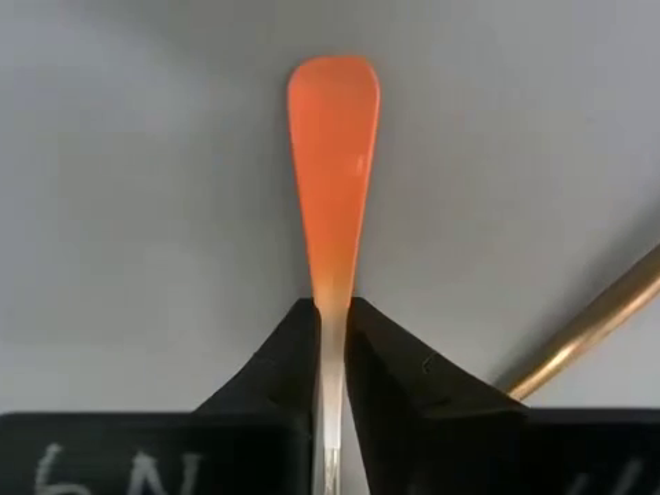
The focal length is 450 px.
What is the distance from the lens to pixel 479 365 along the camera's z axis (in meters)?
0.115

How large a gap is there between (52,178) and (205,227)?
0.033 metres

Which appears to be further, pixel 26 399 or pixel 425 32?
pixel 26 399

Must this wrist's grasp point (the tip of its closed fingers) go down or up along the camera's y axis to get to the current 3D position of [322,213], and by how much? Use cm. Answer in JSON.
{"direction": "up", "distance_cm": 2.4}

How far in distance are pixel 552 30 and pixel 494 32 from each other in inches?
0.42

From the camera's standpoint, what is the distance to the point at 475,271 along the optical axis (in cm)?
10.4

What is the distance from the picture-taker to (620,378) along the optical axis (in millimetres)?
118

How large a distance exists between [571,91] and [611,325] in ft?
0.186

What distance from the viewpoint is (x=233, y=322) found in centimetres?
10.5

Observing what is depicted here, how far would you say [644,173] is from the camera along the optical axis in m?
0.097

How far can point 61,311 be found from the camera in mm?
101

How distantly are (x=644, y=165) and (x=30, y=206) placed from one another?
0.129 meters

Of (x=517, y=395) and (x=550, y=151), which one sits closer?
(x=550, y=151)

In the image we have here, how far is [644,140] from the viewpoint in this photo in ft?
0.309

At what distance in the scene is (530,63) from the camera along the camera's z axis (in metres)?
0.086

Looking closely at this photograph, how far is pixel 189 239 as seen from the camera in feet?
0.315

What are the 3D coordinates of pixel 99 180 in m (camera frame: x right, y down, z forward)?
(-0.048, -0.014, 0.089)

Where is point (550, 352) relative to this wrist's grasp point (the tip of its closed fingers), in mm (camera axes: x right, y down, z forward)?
(52, 9, 4)

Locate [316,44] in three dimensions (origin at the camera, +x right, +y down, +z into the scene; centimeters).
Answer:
(-0.3, -3.8, 8.2)

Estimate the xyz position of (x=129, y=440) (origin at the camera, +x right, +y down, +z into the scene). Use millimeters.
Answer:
(-15, 14, 32)

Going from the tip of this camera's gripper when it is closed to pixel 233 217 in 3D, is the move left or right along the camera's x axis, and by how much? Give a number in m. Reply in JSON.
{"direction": "left", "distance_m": 0.023}

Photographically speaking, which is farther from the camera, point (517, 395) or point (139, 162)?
point (517, 395)

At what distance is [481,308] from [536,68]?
0.053 metres

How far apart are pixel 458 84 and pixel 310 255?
0.148 ft

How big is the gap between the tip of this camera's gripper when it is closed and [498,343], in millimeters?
39
